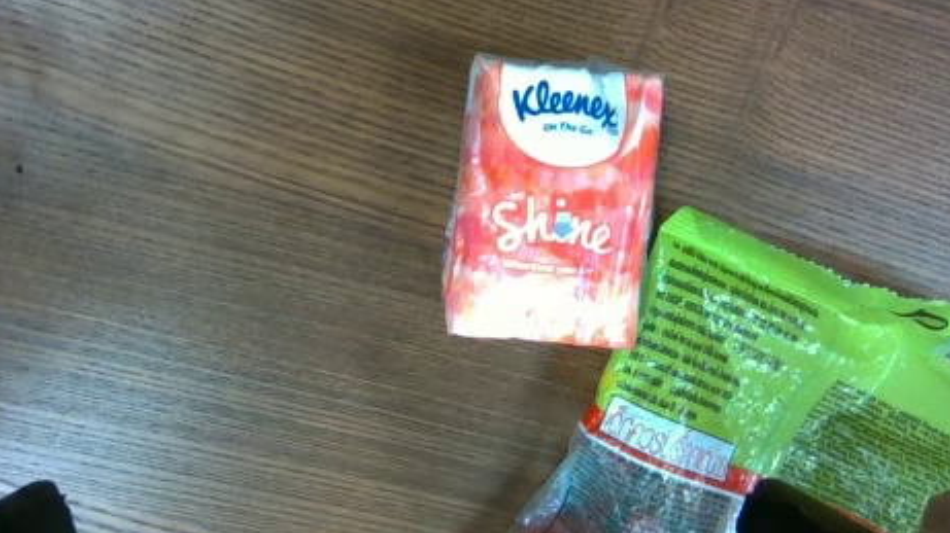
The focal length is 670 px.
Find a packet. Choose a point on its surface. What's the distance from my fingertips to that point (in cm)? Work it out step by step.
Where the fingertips would meet: pixel (402, 518), depth: about 9.5 cm
Packet: pixel (561, 126), depth: about 17.0 cm
Ahead = object depth - fingertip depth = 17.0 - 9.5 = 7.5 cm
Right of the fingertips: about 4.0 cm
Down from the fingertips: about -7.3 cm
Total distance = sqrt(ahead^2 + right^2 + down^2) = sqrt(7.5^2 + 4.0^2 + (-7.3)^2) = 11.2 cm
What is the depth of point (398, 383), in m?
0.22
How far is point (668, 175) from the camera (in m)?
0.21
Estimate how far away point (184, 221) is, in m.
0.21
